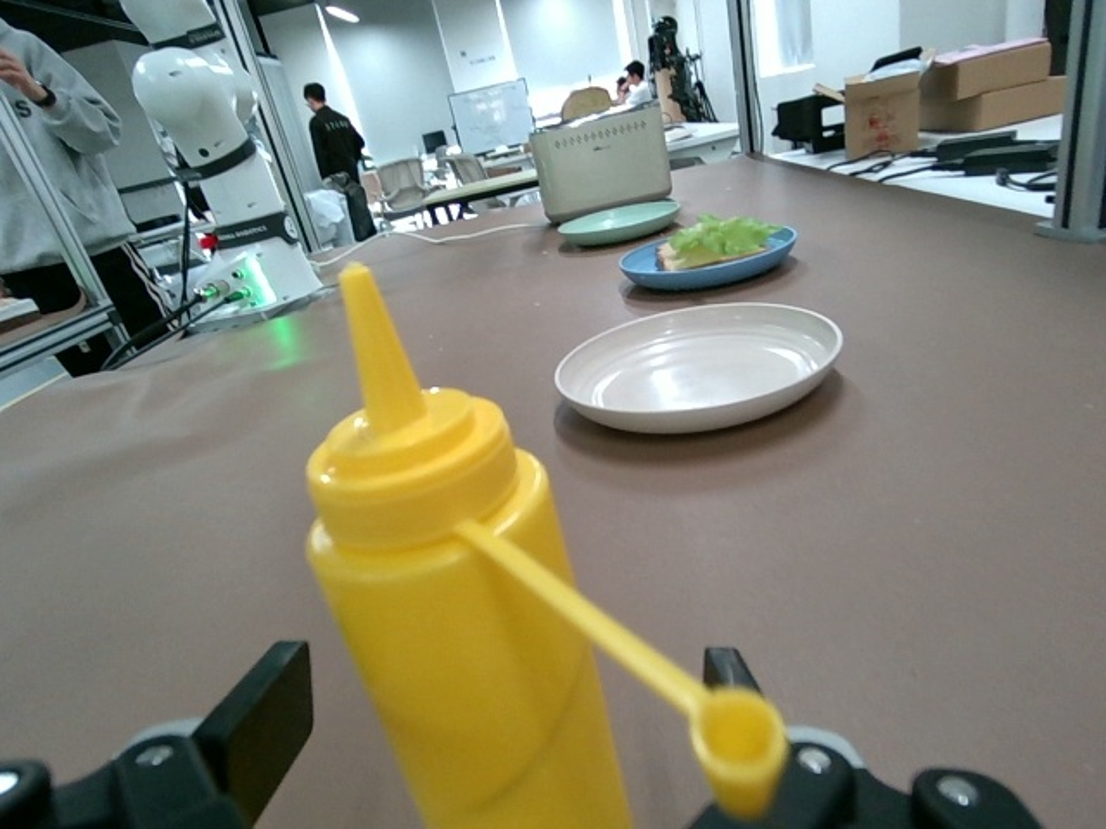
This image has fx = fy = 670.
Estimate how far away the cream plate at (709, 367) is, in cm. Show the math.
Real size: about 19.0 cm
Edge pixels: (563, 394), (840, 342)
Size in the image = sqrt((840 - 563)^2 + (394 - 342)^2) = 282 px
Depth = focal length * real size / size in the image = 670 * 19.0 / 282 = 45.1 cm
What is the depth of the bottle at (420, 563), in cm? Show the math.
Real size: about 4.4 cm
Edge pixels: (321, 589), (559, 529)
Size in the image = sqrt((559 - 321)^2 + (589 - 529)^2) = 245 px
Depth = focal length * real size / size in the image = 670 * 4.4 / 245 = 12.0 cm
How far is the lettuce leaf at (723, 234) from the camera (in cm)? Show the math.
Real size: about 10.5 cm
Edge pixels: (673, 247), (765, 224)
Size in the image = sqrt((765 - 673)^2 + (247 - 224)^2) = 95 px
Depth = focal length * real size / size in the image = 670 * 10.5 / 95 = 74.1 cm
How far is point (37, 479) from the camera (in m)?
0.59
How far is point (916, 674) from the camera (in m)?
0.23
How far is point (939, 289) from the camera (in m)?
0.56
